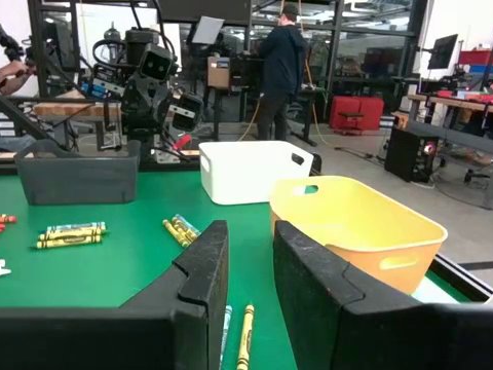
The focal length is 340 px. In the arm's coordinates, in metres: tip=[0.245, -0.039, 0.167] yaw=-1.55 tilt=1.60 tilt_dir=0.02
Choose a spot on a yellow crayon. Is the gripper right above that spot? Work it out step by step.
Yellow crayon: pixel (249, 320)
Spot straight below the gripper: below the image
Error right in the image ≈ 0.022 m
Error up in the image ≈ 0.164 m
Image right, in the arm's axes = (cos(yaw), sin(yaw)) = (cos(-1.55), sin(-1.55)) = (0.021, -1.000)
Image up, in the arm's axes = (-sin(yaw), cos(yaw)) = (1.000, 0.021)
Move = error right · image right + error up · image up = 0.022 · (0.021, -1.000) + 0.164 · (1.000, 0.021) = (0.164, -0.019) m
New position = tip + move = (0.245, -0.039) + (0.164, -0.019) = (0.409, -0.058) m
Length of the move = √(0.164² + (-0.019)²) = 0.165 m
Lined up (within 0.02 m)? 0.165 ≥ 0.02, so no
